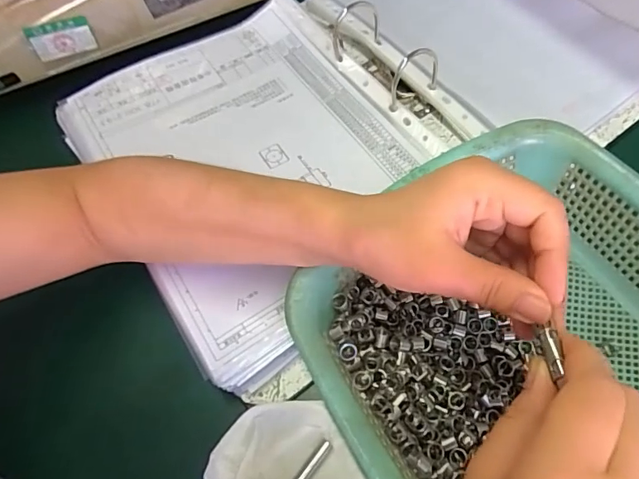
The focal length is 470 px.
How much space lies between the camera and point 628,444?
0.145m

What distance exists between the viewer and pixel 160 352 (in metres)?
0.361

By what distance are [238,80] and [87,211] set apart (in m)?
0.201

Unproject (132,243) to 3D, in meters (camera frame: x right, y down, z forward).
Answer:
(-0.110, 0.002, 0.313)

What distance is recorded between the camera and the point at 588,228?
0.303 m

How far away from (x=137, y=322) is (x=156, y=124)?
16.6 centimetres

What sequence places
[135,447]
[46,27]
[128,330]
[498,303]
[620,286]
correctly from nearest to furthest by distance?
1. [498,303]
2. [620,286]
3. [135,447]
4. [128,330]
5. [46,27]

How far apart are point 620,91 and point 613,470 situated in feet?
1.255

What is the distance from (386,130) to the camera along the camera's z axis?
39.0cm

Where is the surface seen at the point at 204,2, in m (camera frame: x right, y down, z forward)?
(-0.105, -0.226, 0.472)

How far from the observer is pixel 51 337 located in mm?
370

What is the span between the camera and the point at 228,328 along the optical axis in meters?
0.327

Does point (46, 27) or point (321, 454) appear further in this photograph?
point (46, 27)

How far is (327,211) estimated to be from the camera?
235 millimetres

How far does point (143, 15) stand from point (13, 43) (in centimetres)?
10.2

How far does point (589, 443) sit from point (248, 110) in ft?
1.200

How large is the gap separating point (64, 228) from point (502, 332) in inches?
10.66

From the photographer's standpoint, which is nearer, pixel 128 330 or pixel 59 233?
pixel 59 233

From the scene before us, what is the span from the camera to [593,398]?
0.495 feet

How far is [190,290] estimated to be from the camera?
0.344 metres

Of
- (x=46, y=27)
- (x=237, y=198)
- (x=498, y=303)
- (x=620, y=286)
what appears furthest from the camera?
(x=46, y=27)

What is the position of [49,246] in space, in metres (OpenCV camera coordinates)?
(-0.147, 0.003, 0.296)

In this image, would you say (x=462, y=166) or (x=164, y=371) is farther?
(x=164, y=371)
